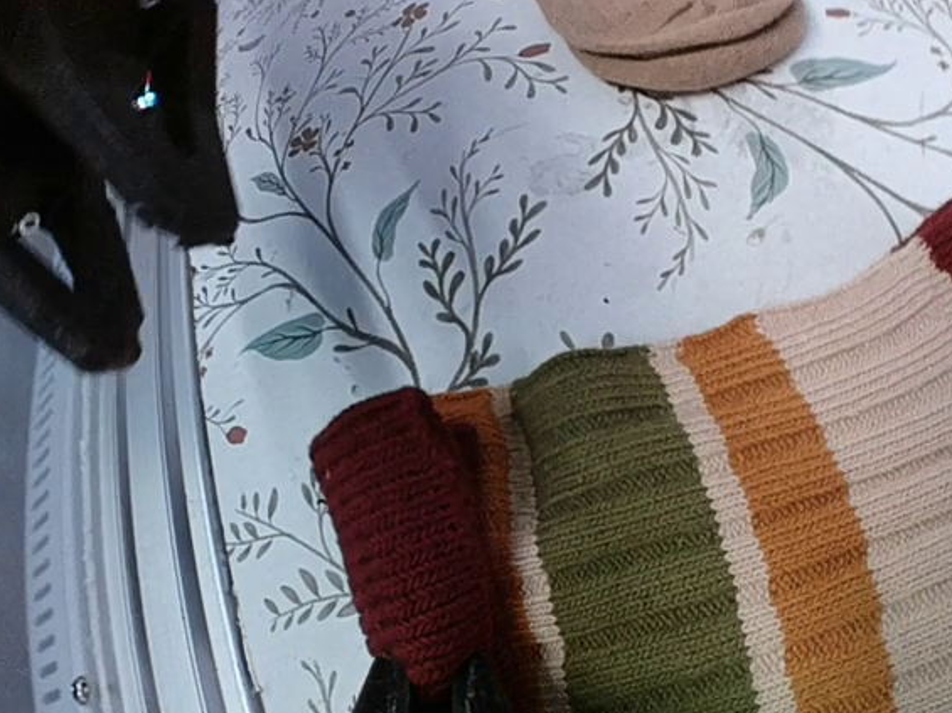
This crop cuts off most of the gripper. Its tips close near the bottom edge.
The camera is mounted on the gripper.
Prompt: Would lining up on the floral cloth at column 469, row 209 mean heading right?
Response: Yes.

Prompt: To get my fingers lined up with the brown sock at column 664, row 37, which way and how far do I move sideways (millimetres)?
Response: 60 mm to the right.

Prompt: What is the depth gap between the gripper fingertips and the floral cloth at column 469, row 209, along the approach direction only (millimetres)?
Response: 95 mm.

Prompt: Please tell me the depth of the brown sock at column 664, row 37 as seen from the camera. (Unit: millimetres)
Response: 119 mm.

